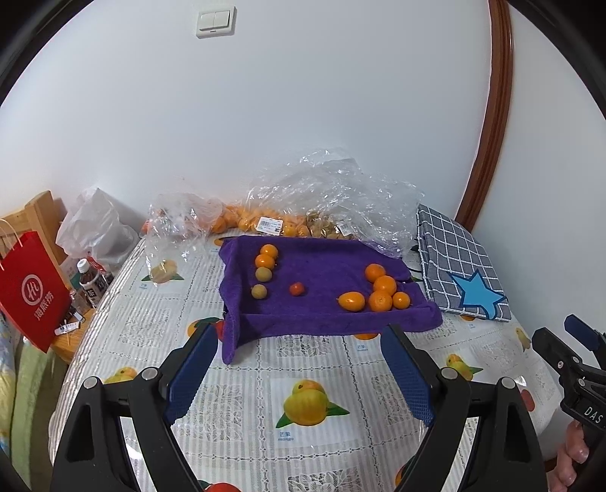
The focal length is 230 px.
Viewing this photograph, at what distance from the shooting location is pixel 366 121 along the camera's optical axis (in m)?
0.495

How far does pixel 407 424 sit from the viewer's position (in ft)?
0.709

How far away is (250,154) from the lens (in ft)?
1.727

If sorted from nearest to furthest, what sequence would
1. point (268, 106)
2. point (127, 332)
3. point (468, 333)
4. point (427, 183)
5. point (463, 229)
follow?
point (127, 332)
point (468, 333)
point (268, 106)
point (463, 229)
point (427, 183)

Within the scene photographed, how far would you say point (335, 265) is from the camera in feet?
1.535

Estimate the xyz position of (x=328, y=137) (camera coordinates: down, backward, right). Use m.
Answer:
(-0.311, -0.518, 0.070)

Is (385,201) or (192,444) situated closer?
(192,444)

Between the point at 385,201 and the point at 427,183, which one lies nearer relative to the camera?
the point at 385,201

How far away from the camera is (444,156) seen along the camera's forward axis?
1.811 ft

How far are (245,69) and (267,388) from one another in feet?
2.038

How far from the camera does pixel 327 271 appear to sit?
44.8cm

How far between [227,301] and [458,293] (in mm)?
442

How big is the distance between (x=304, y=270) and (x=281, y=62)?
0.483 metres

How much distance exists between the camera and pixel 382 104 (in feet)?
1.528

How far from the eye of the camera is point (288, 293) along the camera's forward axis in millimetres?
389

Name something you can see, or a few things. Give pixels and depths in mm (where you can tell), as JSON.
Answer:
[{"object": "red paper bag", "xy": [32, 287]}, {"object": "purple towel", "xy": [322, 299], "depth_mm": 386}, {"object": "small red fruit", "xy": [297, 288], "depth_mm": 377}]

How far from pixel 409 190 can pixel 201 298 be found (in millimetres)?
447

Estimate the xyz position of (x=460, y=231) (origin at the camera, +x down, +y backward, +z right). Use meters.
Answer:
(-0.086, -0.540, 0.451)
